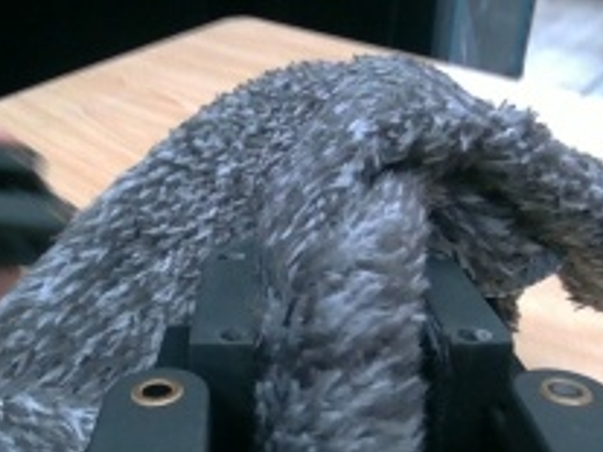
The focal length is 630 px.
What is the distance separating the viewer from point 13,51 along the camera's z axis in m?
1.098

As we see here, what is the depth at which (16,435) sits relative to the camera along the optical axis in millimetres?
84

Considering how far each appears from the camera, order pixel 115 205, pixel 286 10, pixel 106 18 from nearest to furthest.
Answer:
pixel 115 205
pixel 106 18
pixel 286 10

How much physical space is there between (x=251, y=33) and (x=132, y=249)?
1.851 ft

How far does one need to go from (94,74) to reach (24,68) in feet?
2.221

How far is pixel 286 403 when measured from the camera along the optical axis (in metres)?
0.074

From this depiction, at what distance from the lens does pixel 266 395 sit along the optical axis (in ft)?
0.248

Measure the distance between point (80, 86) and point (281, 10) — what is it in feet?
3.549

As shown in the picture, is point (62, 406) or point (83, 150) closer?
point (62, 406)

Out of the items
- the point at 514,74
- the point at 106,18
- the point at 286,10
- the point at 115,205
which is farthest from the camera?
the point at 514,74

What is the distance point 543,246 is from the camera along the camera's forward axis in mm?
105

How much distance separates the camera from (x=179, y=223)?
105 mm

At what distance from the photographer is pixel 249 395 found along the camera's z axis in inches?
2.90

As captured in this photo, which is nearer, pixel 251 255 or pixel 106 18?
pixel 251 255

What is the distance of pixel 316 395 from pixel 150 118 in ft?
1.396

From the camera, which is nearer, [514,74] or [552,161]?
[552,161]

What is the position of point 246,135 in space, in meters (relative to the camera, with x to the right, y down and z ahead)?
(-0.010, -0.015, 0.110)

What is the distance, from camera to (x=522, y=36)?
193.3 cm

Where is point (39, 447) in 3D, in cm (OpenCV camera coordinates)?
(-3.6, 3.0, 8.3)

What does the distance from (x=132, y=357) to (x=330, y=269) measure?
1.46 inches

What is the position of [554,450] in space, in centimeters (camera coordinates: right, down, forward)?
(2.4, 2.2, 6.1)

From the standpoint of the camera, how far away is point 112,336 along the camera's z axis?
9.6 cm

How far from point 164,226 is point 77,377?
0.091 feet
